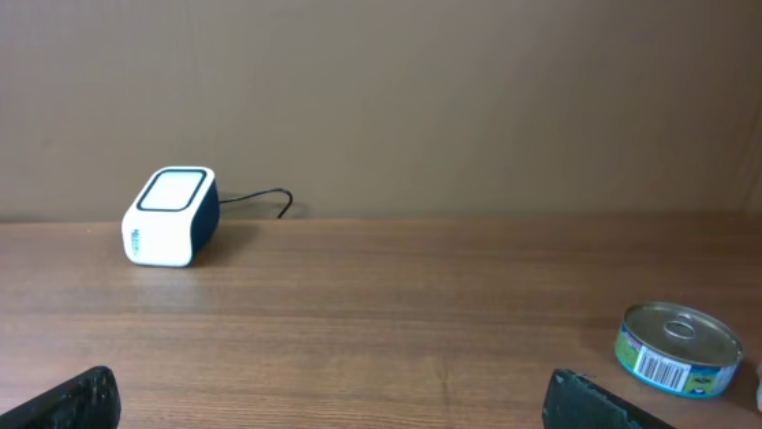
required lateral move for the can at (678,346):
Right
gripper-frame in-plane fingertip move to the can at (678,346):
Right 25.9 cm; down 14.8 cm
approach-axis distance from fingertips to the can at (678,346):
19.3 cm
